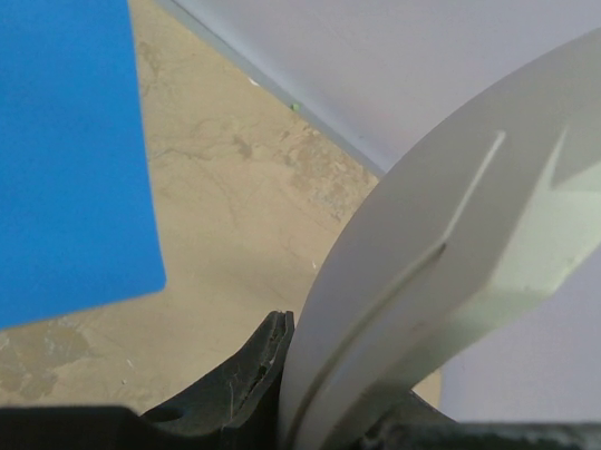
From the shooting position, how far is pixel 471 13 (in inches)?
15.11

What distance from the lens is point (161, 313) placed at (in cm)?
35.6

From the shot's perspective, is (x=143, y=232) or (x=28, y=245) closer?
(x=28, y=245)

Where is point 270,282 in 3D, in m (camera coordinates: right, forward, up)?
(-0.027, 0.439, -0.052)

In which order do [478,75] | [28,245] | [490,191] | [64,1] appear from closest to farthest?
[490,191] → [28,245] → [64,1] → [478,75]

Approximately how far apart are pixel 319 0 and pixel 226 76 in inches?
4.05

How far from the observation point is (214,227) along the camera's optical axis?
1.317 ft

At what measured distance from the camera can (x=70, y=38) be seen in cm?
32.2

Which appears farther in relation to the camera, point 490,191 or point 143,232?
point 143,232

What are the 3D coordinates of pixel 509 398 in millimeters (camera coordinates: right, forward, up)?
(272, 594, -226)

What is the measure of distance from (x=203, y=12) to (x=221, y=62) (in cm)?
4.4

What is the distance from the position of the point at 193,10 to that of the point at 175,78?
0.245 ft

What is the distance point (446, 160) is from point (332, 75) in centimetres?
43.0

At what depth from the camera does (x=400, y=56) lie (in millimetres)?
440

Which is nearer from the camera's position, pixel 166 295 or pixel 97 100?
pixel 97 100

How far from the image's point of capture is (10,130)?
0.964 ft

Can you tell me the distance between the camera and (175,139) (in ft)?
1.27

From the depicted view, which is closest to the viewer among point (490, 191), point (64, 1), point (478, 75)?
point (490, 191)

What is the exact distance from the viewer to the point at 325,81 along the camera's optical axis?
0.49 metres

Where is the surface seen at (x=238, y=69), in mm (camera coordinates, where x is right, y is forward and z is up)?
(-56, 447, 141)

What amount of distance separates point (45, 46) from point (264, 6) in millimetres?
180

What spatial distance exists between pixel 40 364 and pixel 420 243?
29.7 centimetres

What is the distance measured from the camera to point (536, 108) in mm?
63
